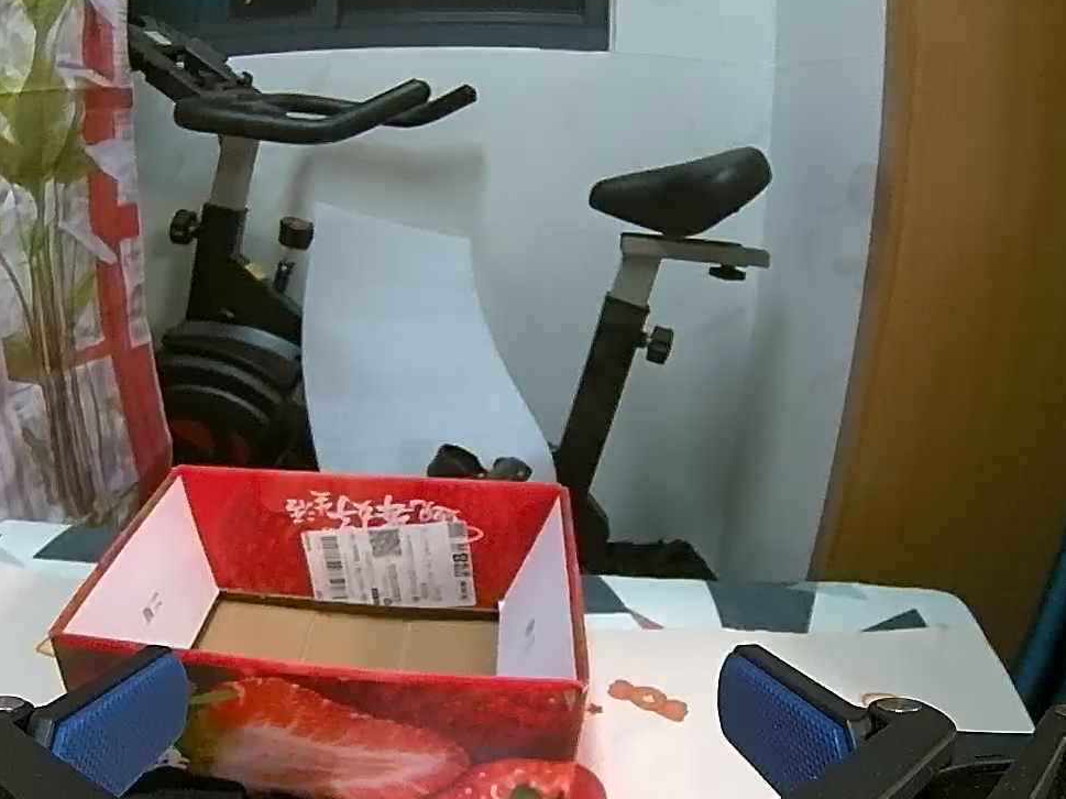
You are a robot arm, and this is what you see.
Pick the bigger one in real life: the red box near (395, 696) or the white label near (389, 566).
the red box

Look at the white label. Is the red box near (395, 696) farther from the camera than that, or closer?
closer

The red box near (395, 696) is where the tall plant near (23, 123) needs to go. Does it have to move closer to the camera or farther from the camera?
closer

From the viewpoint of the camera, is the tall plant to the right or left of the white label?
left

